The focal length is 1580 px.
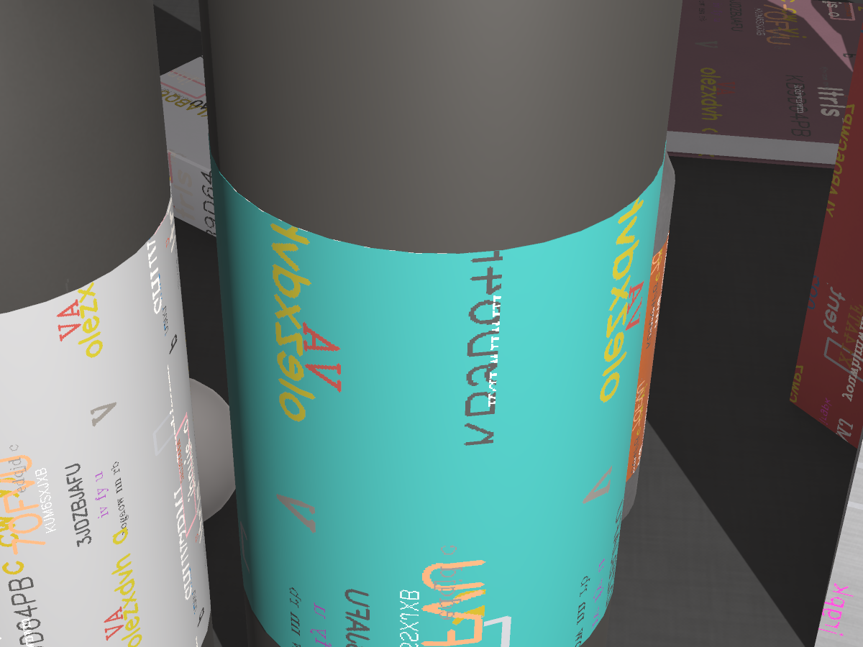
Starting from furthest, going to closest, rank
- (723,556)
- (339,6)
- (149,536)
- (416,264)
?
(723,556)
(149,536)
(416,264)
(339,6)

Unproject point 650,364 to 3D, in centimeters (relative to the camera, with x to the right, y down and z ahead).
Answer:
(5.8, 1.1, 41.7)

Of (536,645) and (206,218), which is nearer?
(536,645)

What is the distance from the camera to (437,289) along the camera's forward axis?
275 mm

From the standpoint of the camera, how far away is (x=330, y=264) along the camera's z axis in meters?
0.276

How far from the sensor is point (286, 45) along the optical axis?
0.256m

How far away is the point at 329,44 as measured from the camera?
0.251m

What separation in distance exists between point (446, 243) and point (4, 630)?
0.384ft

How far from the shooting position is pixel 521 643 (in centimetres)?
33.4

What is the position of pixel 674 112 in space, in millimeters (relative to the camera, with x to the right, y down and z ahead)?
(94, -82, 610)

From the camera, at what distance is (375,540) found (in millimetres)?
312

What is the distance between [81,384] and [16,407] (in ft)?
0.039

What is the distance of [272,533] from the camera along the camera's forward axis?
33.0cm

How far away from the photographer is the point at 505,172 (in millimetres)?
262

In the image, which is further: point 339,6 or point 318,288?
point 318,288

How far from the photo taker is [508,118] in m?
0.256

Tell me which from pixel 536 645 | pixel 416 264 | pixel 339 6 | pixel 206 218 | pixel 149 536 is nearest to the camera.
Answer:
pixel 339 6

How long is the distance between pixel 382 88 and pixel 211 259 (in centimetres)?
30.0

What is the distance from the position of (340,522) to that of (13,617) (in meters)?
0.065

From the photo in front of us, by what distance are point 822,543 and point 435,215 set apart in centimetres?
21.6

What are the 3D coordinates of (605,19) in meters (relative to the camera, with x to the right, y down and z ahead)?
(0.028, -0.049, 0.254)

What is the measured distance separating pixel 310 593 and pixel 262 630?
1.24 inches
